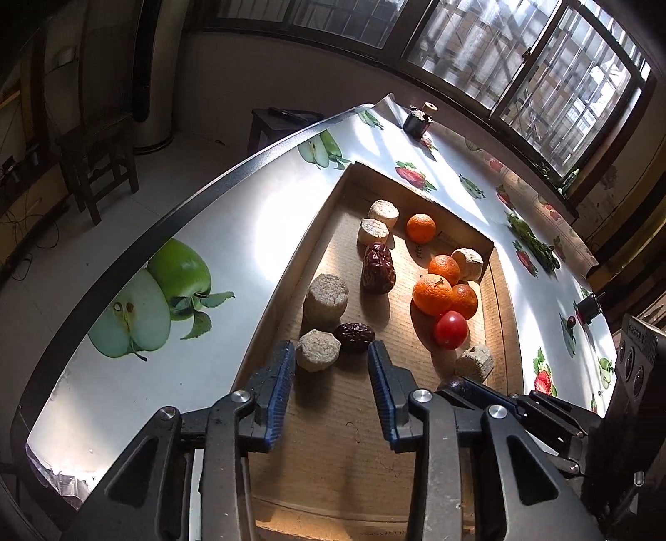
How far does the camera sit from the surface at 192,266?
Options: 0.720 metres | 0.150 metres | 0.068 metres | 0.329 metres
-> 0.150 metres
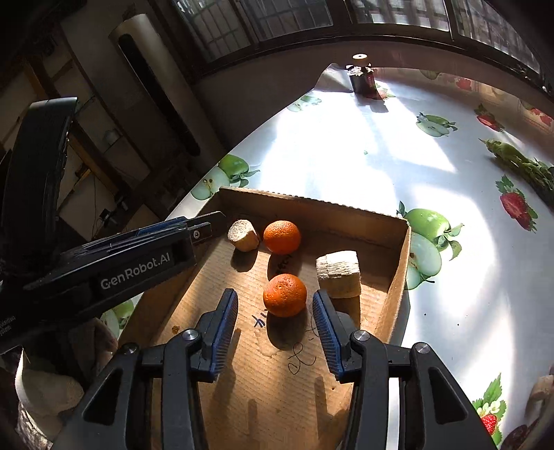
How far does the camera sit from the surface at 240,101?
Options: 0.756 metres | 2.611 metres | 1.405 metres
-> 1.405 metres
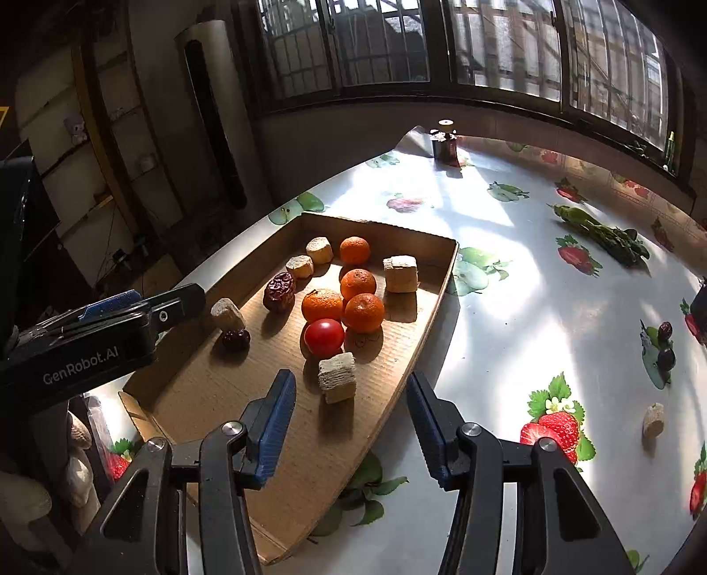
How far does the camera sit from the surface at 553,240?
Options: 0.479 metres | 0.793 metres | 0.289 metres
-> 0.289 metres
